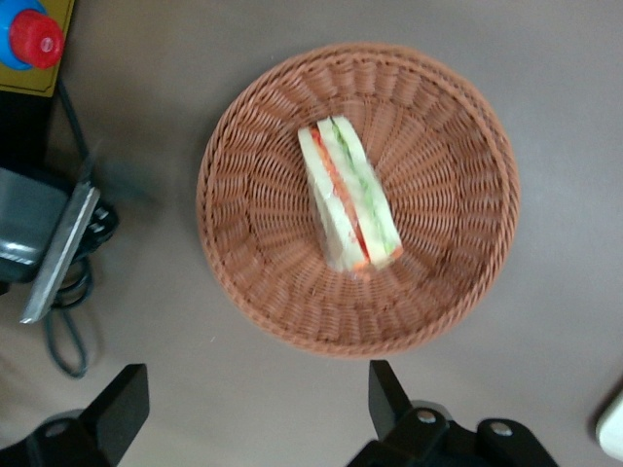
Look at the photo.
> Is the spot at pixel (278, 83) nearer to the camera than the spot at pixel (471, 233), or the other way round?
spot at pixel (278, 83)
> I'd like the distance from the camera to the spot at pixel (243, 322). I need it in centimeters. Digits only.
44.0
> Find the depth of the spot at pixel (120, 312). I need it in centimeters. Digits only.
44.4
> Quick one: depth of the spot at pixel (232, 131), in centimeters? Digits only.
33.5
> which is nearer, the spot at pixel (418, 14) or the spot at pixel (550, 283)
spot at pixel (418, 14)
